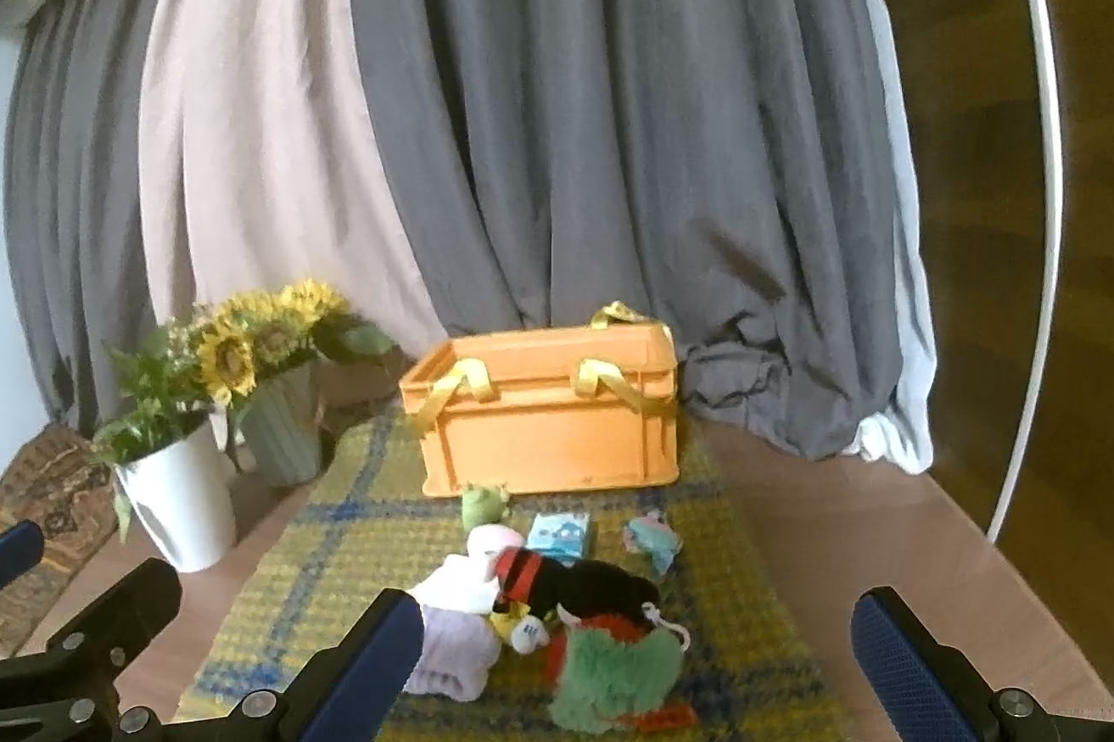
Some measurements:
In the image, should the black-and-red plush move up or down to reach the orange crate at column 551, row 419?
Up.

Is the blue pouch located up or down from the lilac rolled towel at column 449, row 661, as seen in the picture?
Up.

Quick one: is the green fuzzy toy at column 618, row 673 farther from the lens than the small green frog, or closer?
Closer.

